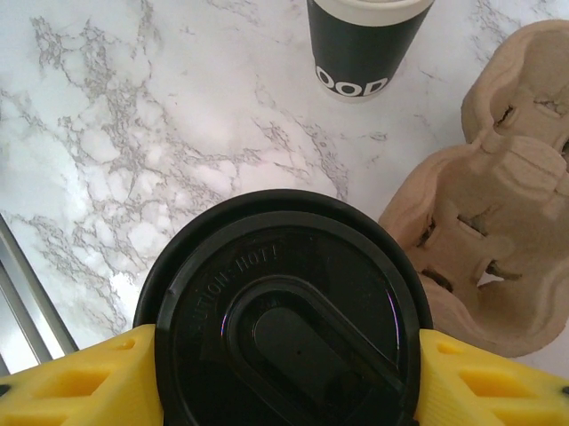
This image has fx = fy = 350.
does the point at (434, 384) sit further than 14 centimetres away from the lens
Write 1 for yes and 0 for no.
0
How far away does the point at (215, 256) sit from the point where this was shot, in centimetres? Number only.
9.2
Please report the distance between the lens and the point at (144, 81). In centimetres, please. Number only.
30.4
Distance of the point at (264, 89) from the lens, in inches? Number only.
11.6
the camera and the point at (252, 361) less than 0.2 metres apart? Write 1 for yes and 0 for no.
1
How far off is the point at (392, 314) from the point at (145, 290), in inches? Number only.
2.6
